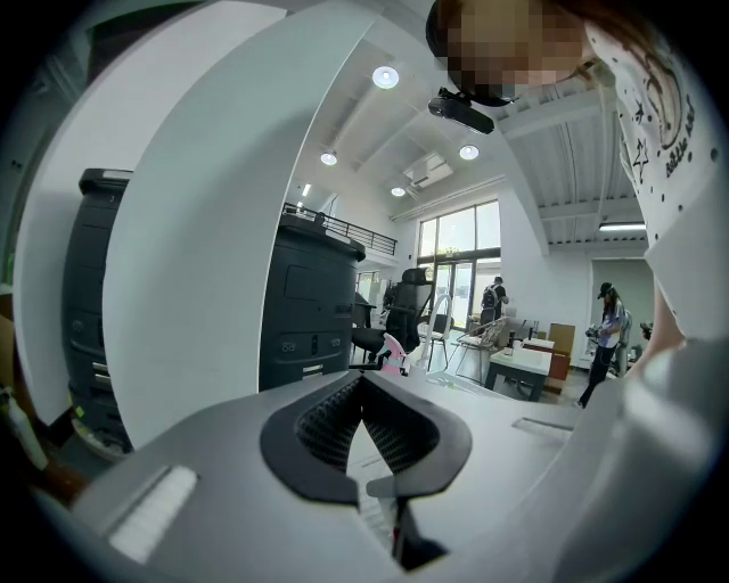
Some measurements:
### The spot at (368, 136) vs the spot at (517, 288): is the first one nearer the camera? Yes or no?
No

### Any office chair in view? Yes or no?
Yes

